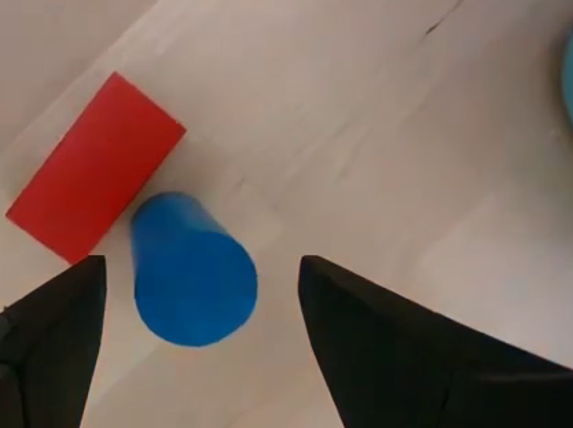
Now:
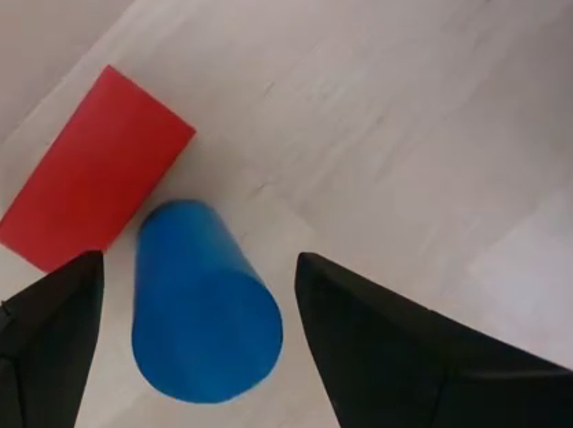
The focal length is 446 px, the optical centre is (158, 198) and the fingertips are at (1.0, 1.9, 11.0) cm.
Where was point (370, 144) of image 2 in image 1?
[333, 150]
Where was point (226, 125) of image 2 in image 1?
[212, 127]
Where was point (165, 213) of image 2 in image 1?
[156, 204]
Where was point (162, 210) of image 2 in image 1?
[154, 201]
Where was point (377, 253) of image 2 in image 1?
[340, 243]
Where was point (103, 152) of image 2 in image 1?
[106, 147]
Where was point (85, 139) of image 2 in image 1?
[92, 135]
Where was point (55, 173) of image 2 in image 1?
[63, 164]
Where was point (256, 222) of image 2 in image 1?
[236, 213]
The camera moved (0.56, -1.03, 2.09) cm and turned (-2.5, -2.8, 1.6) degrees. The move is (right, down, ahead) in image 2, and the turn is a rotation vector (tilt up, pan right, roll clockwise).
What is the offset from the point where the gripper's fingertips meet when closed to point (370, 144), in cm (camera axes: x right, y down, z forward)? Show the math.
In image 1: (333, 150)
Lens distortion: small
Corrected for the turn = (333, 150) rotated by (2.5, 2.8, -1.6) degrees = (358, 124)
Disparity in y = 124 - 144 = -20 px
Pixels from centre = 124 - 198 = -74 px
Depth = (focal length * move down - pixels from centre * move ahead) / disparity = (446 * (-1.03) - (-74) * 2.09) / (-20) = (-459.38 - (-154.66)) / (-20) = -304.72 / (-20) = 15.2 cm
Right of the camera = (x - centre x) * depth / focal length = (370 - 158) * 15.2 / 446 = 7.2 cm
Down from the camera = (y - centre y) * depth / focal length = (144 - 198) * 15.2 / 446 = -1.8 cm
Offset = (right, down, depth) - fingertips = (7.2, -1.8, 15.2) - (1.0, 1.9, 11.0) = (6.2, -3.7, 4.2) cm
Between the fingers? no
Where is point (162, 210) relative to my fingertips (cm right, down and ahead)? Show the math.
In image 1: (154, 201)
Lens distortion: small
Corrected for the turn = (154, 201) rotated by (2.5, 2.8, -1.6) degrees = (176, 181)
Disparity in y = 181 - 210 = -29 px
Pixels from centre = 181 - 198 = -17 px
Depth = (focal length * move down - pixels from centre * move ahead) / disparity = (446 * (-1.03) - (-17) * 2.09) / (-29) = (-459.38 - (-35.53)) / (-29) = -423.85 / (-29) = 14.6 cm
Right of the camera = (x - centre x) * depth / focal length = (162 - 158) * 14.6 / 446 = 0.1 cm
Down from the camera = (y - centre y) * depth / focal length = (210 - 198) * 14.6 / 446 = 0.4 cm
Offset = (right, down, depth) - fingertips = (0.1, 0.4, 14.6) - (1.0, 1.9, 11.0) = (-0.9, -1.5, 3.6) cm
Between the fingers? no
